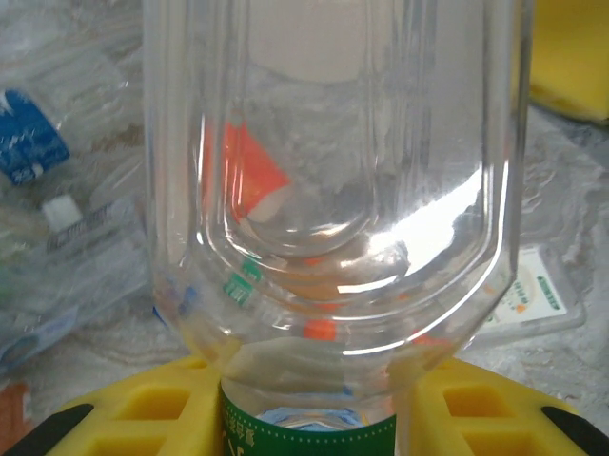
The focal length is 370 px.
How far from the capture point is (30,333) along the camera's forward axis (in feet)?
0.86

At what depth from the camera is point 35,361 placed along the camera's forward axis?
0.26 meters

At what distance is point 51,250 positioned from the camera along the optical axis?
28.9 centimetres

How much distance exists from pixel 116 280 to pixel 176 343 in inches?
2.72

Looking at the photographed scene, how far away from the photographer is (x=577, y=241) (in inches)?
16.48

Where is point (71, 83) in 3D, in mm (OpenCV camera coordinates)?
(-188, -115, 292)

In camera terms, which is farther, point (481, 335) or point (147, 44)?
point (147, 44)

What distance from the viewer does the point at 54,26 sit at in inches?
15.25

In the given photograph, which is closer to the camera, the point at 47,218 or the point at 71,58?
the point at 47,218

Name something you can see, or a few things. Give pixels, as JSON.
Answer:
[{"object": "green label", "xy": [309, 438]}]

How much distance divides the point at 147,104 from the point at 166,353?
0.775ft

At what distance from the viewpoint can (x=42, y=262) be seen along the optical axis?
28.4 centimetres

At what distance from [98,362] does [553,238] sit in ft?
1.50

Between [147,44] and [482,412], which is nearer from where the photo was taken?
[482,412]

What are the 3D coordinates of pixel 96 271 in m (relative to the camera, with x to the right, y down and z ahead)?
(-0.167, 0.034, 0.291)

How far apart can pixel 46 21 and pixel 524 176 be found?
56.1 cm

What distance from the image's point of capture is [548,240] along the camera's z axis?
16.13 inches

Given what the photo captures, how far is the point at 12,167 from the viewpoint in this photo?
0.27 m
